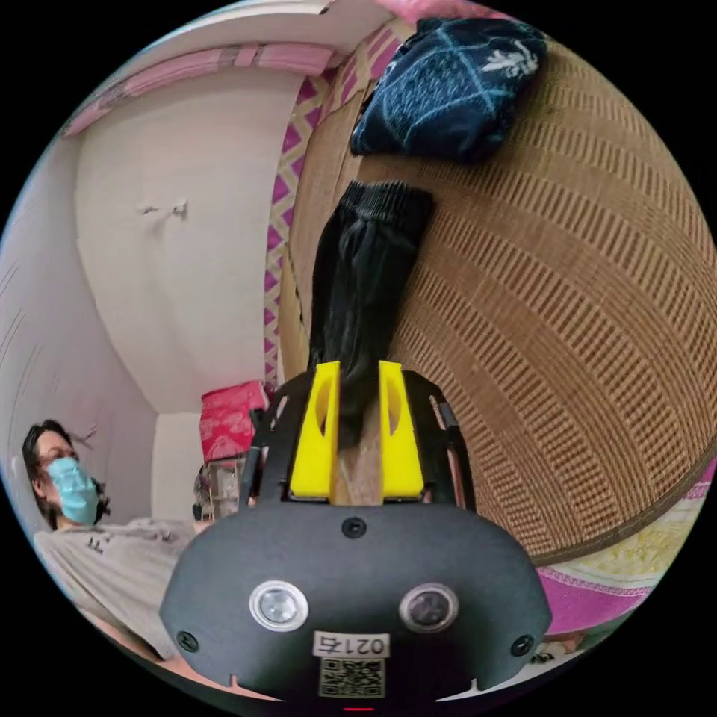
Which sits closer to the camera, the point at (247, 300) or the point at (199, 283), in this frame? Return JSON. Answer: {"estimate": "point at (199, 283)"}
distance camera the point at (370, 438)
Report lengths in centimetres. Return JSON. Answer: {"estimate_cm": 38}
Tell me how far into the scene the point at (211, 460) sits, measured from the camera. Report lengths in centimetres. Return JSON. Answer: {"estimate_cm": 203}
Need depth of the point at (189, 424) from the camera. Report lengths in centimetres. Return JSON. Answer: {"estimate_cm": 251}
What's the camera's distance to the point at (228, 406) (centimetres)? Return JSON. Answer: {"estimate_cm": 236}
